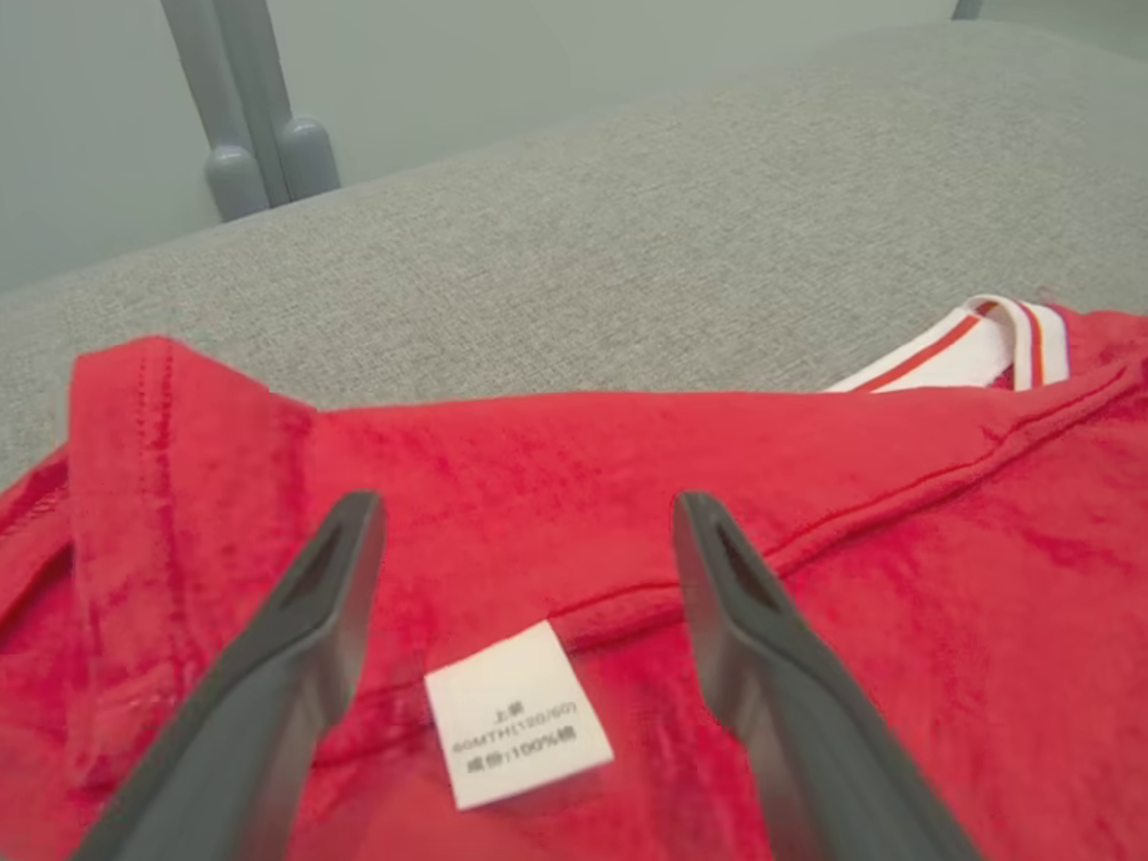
Width-wise, the white care label at (524, 735) comes in at 2.5 centimetres.
The estimated depth of the garment at (1084, 512) from the camera is 16.6 centimetres.
As far as I can tell, the white care label at (524, 735) is 12.1 centimetres from the camera.
